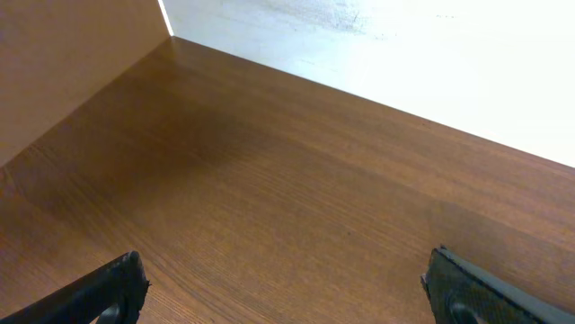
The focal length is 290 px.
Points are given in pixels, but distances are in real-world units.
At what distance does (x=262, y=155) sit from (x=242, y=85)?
0.583 feet

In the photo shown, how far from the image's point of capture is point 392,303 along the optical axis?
1.115ft

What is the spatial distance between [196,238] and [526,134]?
20.17 inches

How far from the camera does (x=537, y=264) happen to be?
0.36 m

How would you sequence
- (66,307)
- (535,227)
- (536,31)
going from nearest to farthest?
(66,307) → (536,31) → (535,227)

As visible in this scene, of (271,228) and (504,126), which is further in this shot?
(504,126)

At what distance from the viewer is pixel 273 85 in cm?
56.5

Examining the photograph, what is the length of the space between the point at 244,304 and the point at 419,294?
0.21 m

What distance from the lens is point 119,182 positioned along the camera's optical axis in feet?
1.45

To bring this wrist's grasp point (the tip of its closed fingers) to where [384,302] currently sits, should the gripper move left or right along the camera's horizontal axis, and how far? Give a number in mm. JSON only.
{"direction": "right", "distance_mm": 114}

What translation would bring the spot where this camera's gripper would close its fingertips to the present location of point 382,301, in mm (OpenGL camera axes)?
(112, -129, -247)

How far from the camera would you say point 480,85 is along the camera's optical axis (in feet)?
1.39

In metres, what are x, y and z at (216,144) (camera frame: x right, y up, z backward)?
(-0.118, 0.030, -0.483)

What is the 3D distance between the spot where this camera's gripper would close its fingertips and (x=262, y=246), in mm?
299

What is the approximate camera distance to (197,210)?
1.358 ft

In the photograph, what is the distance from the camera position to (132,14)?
0.57 m

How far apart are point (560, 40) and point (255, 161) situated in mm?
418

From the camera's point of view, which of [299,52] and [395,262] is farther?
[299,52]

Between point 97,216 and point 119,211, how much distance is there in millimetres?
30

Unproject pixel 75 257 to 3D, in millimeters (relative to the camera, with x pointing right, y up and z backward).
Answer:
(-277, -124, -376)

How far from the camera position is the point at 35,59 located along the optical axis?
1.485 feet

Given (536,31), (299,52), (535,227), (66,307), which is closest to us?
(66,307)

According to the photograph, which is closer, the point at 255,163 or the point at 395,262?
the point at 395,262

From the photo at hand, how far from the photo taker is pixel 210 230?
39.5 cm

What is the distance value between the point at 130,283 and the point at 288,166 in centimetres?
37.3

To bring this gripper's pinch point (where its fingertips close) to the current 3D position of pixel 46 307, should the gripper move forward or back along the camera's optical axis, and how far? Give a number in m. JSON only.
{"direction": "back", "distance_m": 0.034}

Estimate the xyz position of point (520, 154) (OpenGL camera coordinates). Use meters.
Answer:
(0.373, 0.014, -0.463)
